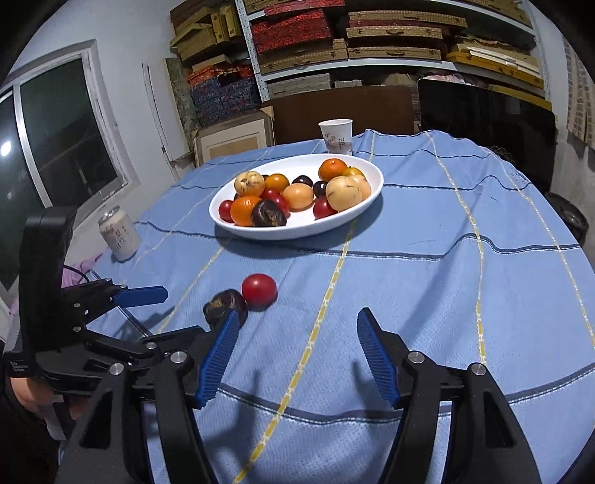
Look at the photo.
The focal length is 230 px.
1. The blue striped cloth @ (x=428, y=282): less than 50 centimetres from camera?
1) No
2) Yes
2
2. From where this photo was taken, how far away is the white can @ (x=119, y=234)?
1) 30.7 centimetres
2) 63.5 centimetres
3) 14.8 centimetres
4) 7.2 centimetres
1
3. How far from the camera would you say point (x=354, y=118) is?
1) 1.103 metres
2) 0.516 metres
1
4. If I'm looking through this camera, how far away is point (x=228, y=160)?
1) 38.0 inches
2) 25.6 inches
2
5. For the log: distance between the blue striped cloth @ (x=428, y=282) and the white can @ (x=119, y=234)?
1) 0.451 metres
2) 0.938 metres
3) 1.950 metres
1
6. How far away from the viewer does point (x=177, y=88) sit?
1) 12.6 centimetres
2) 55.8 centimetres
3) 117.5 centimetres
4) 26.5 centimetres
3
